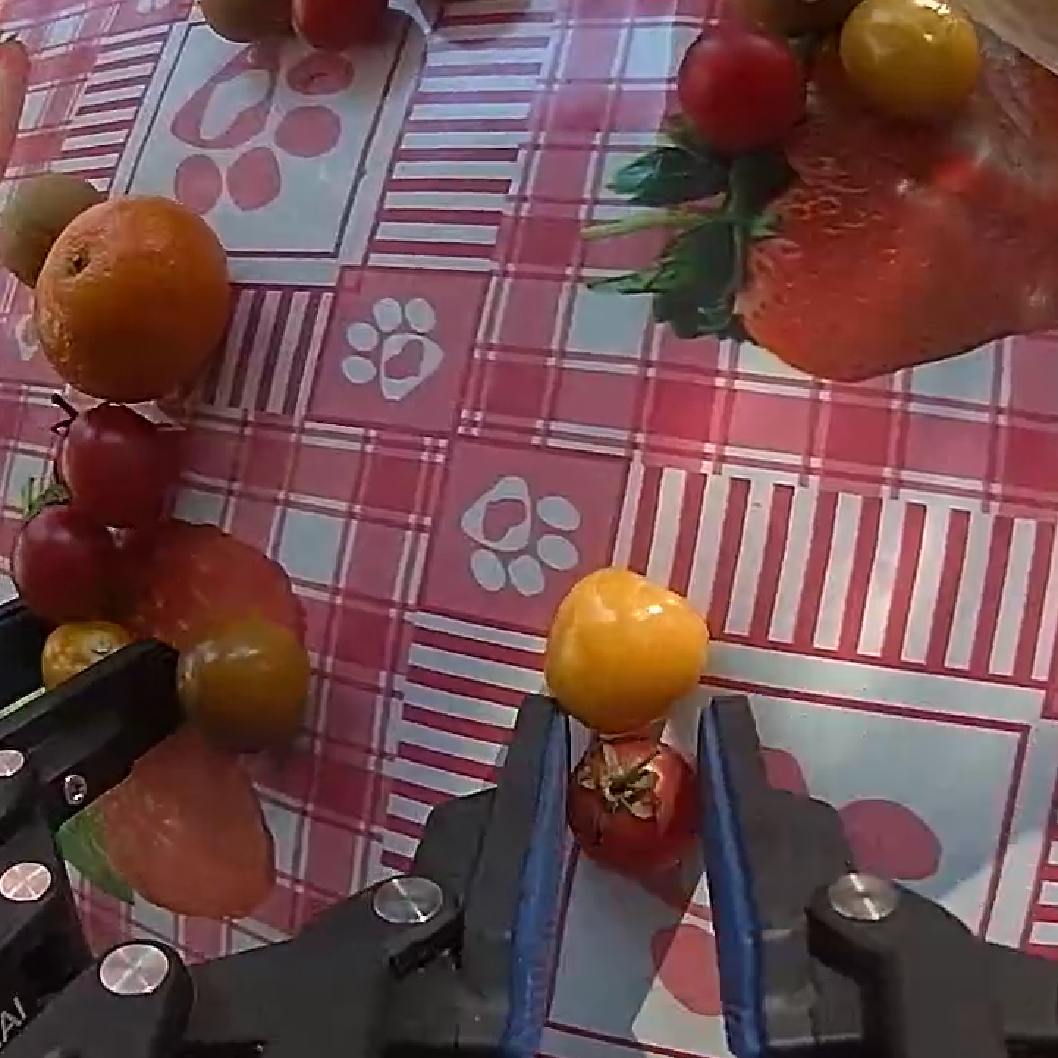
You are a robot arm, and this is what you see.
Input: Trimming the image from the top edge downward, which of the yellow tomato located at (630, 647) or the red cherry tomato located at (743, 84) stays visible longer?
Output: The yellow tomato
Input: If you slide a card upward over the picture from the bottom, which of the yellow tomato located at (630, 647) or the red cherry tomato located at (743, 84) disappears later?
Output: The red cherry tomato
